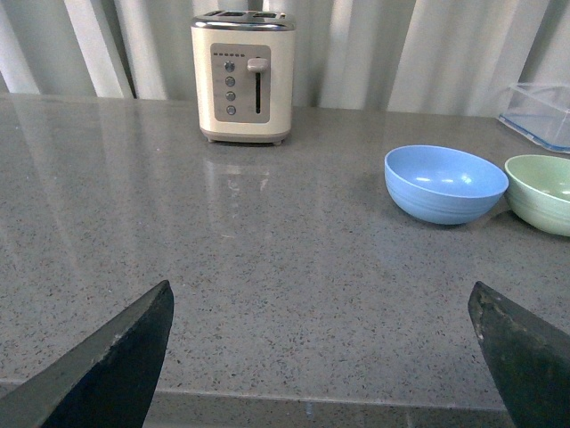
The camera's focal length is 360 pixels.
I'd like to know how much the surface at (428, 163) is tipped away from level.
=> 68°
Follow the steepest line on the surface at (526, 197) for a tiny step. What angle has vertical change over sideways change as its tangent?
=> 73°
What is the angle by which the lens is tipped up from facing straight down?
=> 58°
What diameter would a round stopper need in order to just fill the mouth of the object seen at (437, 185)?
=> 12.8 centimetres
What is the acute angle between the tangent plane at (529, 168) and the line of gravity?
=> 26°
